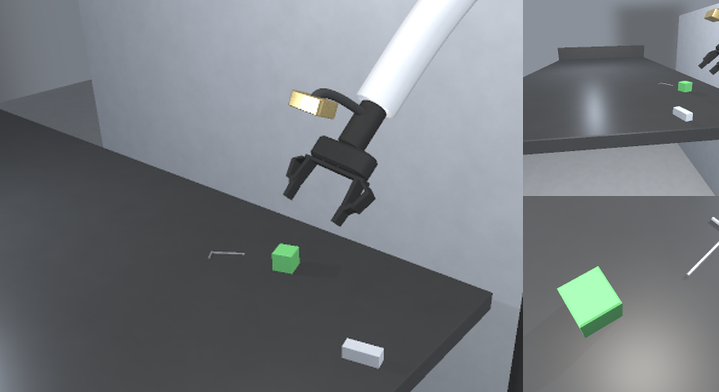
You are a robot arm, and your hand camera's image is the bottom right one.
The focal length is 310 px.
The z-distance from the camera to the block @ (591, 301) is 7.7 in.
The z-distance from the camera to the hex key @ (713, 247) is 9.4 in.
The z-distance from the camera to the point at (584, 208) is 10.0 in.
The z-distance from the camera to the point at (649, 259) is 9.4 in.
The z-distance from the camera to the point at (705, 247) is 9.5 in.
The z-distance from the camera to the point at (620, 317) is 8.8 in.
